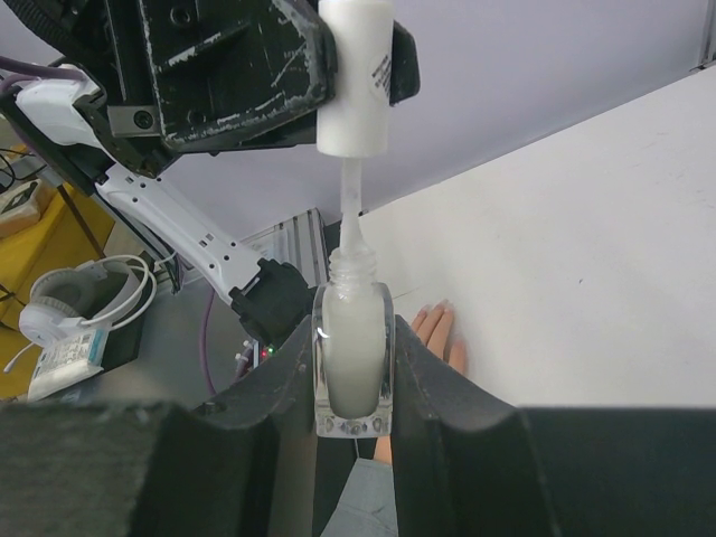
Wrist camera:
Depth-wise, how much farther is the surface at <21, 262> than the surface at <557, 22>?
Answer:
170.2cm
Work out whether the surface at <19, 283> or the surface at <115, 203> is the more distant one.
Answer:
the surface at <19, 283>
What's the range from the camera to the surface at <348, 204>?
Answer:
10.7cm
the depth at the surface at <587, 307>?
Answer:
48.8cm
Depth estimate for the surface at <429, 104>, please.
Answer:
73.0cm
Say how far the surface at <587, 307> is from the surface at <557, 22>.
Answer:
46.9cm
